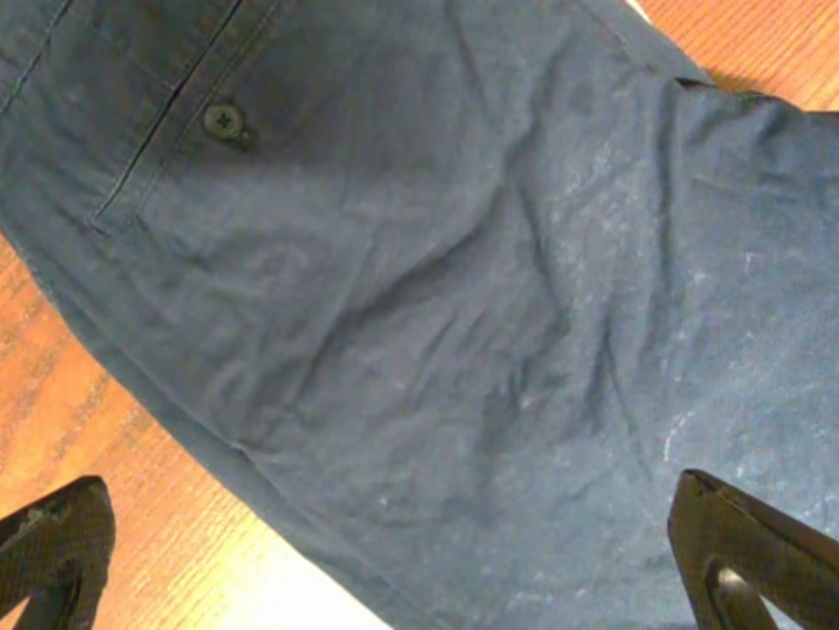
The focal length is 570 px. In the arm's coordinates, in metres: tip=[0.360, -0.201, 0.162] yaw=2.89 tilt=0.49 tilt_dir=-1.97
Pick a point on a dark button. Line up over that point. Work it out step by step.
Dark button: pixel (222, 114)
Going straight down, the gripper lands at: (359, 412)
Offset right in the image ≈ -0.059 m
Offset up in the image ≈ 0.124 m
Image right, in the arm's axes = (cos(yaw), sin(yaw)) = (cos(2.89), sin(2.89)) = (-0.969, 0.249)
Image up, in the arm's axes = (-sin(yaw), cos(yaw)) = (-0.249, -0.969)
Move = offset right * image right + offset up * image up = -0.059 * (-0.969, 0.249) + 0.124 * (-0.249, -0.969) = (0.026, -0.135) m
New position = tip + move = (0.360, -0.201) + (0.026, -0.135) = (0.386, -0.336) m
Distance to move = sqrt(0.026^2 + (-0.135)^2) = 0.137 m
Lined up before moving (within 0.02 m)? 0.137 >= 0.02, so no
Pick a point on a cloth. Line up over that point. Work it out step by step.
Cloth: pixel (483, 277)
Going straight down, the gripper lands at: (359, 412)
Offset right in the image ≈ 0.053 m
Offset up in the image ≈ 0.059 m
Image right, in the arm's axes = (cos(yaw), sin(yaw)) = (cos(2.89), sin(2.89)) = (-0.969, 0.249)
Image up, in the arm's axes = (-sin(yaw), cos(yaw)) = (-0.249, -0.969)
Move = offset right * image right + offset up * image up = 0.053 * (-0.969, 0.249) + 0.059 * (-0.249, -0.969) = (-0.066, -0.044) m
New position = tip + move = (0.360, -0.201) + (-0.066, -0.044) = (0.294, -0.245) m
Distance to move = sqrt((-0.066)^2 + (-0.044)^2) = 0.079 m
Lined up before moving (within 0.02 m)? 0.079 >= 0.02, so no
